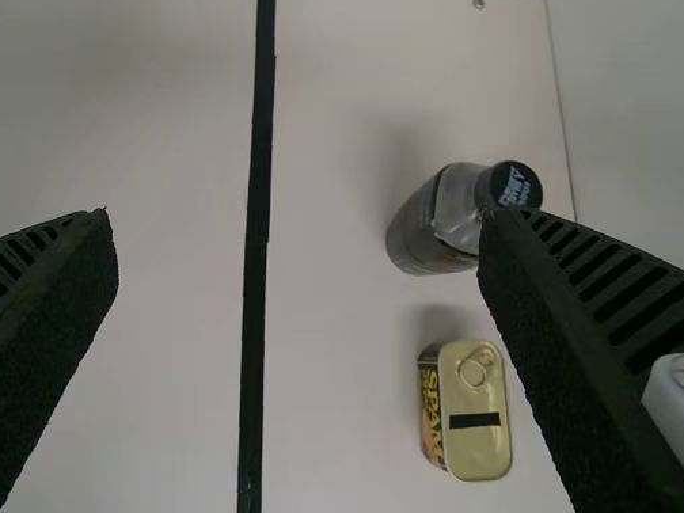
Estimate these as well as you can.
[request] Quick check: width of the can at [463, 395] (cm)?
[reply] about 6.5 cm
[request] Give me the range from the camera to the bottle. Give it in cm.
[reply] about 36.7 cm
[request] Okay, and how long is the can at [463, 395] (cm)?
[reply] about 9.8 cm
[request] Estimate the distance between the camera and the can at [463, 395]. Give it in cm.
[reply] about 40.3 cm
